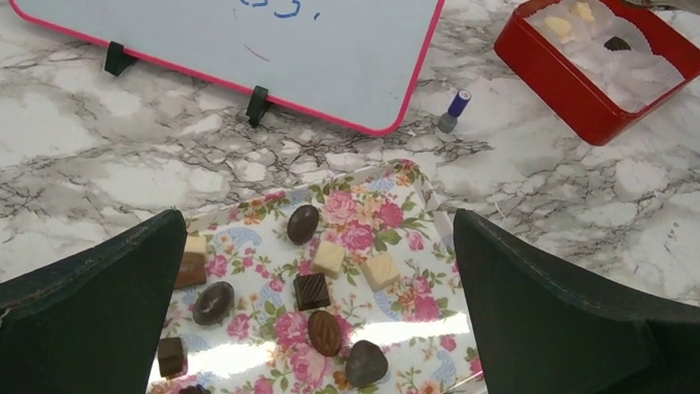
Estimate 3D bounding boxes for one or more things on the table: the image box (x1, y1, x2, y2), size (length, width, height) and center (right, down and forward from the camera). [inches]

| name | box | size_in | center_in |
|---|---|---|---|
| black stand | [247, 86, 272, 129] | [0.9, 0.7, 1.4] | [-3.6, -3.3, 17.4] |
| black stand | [104, 42, 137, 76] | [1.2, 0.7, 1.3] | [-9.2, -5.3, 17.4] |
| blue marker | [438, 89, 471, 133] | [0.6, 0.6, 2.1] | [4.2, -3.4, 18.5] |

